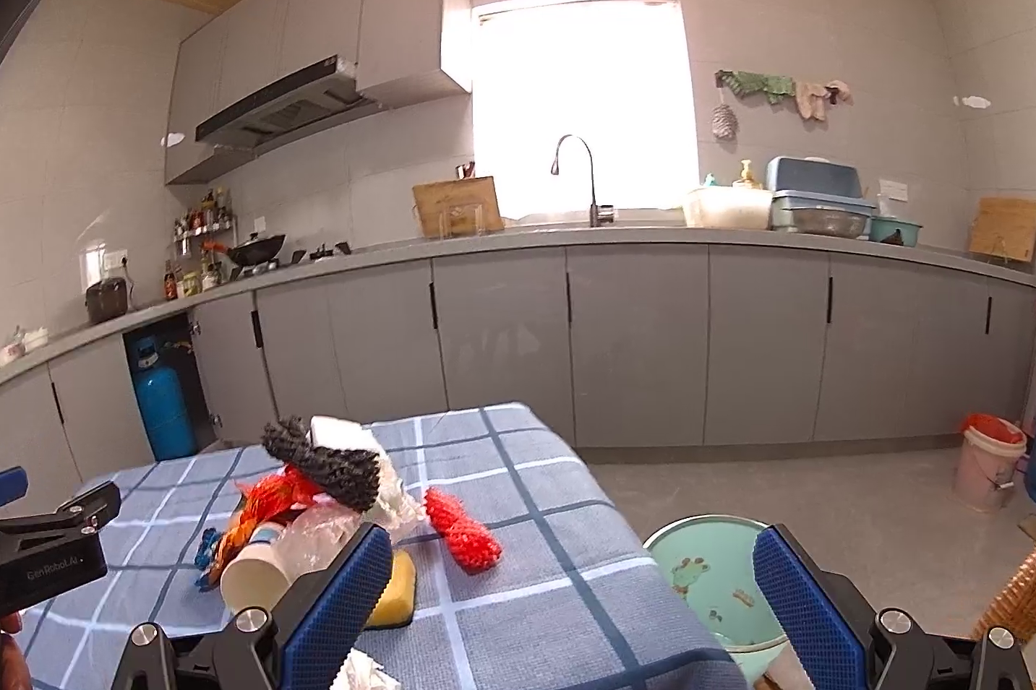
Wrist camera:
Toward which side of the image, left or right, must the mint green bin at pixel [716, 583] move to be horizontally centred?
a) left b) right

a

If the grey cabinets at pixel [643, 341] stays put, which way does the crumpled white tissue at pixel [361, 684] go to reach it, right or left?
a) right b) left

a

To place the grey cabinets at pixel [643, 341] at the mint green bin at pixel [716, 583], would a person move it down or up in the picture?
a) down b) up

a

